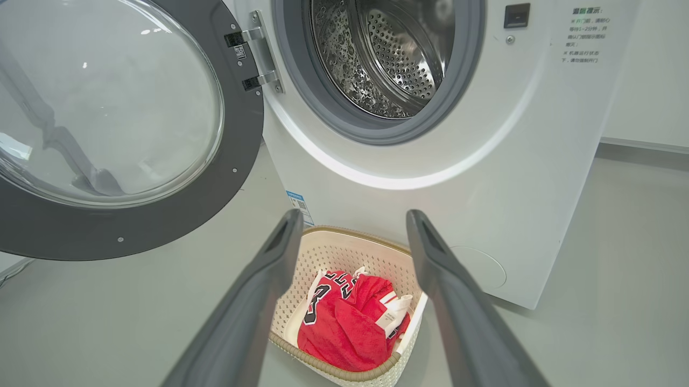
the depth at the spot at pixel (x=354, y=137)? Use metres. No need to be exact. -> 0.49 m
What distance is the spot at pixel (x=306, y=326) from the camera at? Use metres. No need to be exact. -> 0.48 m
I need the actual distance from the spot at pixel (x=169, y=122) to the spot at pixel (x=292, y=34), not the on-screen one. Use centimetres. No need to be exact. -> 24 cm
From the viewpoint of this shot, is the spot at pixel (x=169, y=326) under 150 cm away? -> yes
